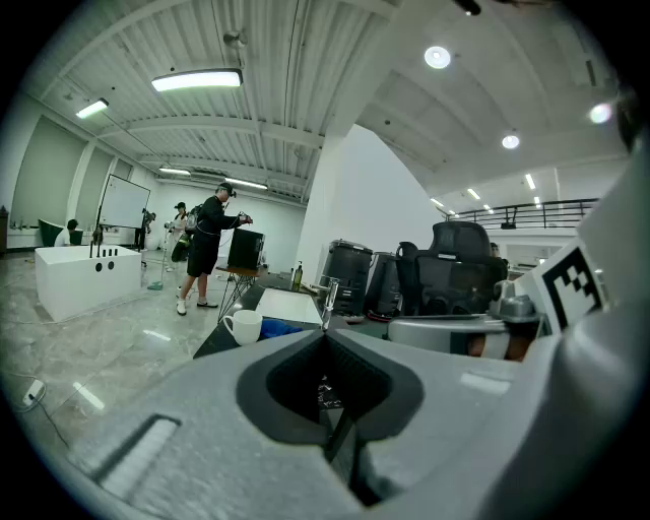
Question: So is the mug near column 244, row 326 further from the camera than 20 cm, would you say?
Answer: yes

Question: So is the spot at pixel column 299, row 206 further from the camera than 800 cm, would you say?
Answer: no

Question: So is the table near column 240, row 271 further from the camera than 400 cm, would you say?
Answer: no

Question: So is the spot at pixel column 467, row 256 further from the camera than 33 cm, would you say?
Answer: yes

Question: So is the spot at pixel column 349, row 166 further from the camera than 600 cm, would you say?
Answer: no

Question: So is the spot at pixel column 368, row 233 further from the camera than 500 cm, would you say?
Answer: no

